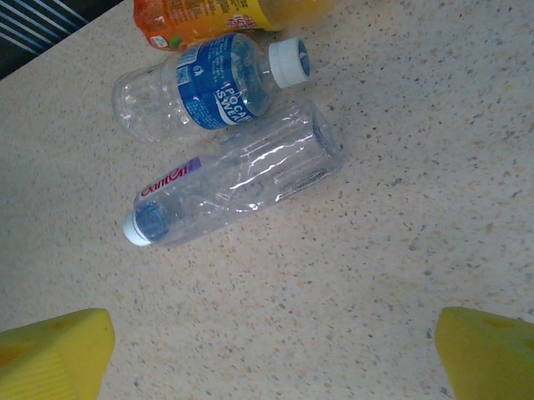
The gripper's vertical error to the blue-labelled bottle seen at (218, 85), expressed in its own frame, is 4.6 centimetres up.
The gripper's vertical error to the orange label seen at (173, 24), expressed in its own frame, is 8.6 centimetres up.
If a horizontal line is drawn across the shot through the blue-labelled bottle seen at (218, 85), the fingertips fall below it.
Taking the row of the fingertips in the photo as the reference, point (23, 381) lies below it.
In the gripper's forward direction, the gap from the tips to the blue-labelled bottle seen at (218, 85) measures 16.8 centimetres.
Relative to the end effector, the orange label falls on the left.
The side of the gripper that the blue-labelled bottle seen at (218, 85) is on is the left.
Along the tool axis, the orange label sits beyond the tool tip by 23.7 centimetres.
